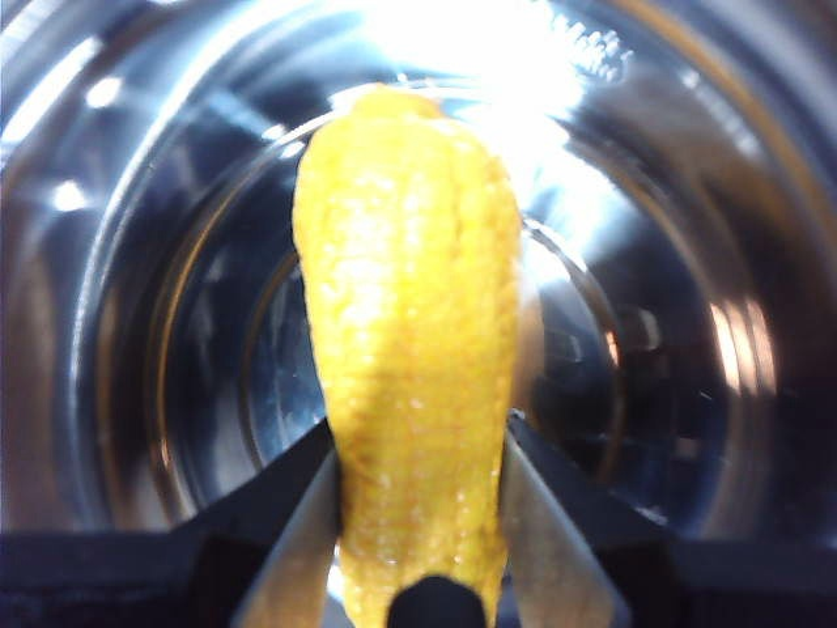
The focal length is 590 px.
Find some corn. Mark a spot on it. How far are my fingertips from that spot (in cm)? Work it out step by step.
Where the fingertips would meet: at (428, 425), depth: about 13.4 cm
Corn: at (408, 355), depth: about 10.2 cm
Ahead = object depth - fingertip depth = 10.2 - 13.4 = -3.2 cm
Right of the fingertips: about -0.3 cm
Down from the fingertips: about -1.8 cm
Distance = sqrt(ahead^2 + right^2 + down^2) = sqrt((-3.2)^2 + (-0.3)^2 + (-1.8)^2) = 3.7 cm
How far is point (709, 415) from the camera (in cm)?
15.2
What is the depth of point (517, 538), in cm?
8.1
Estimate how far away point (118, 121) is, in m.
0.150
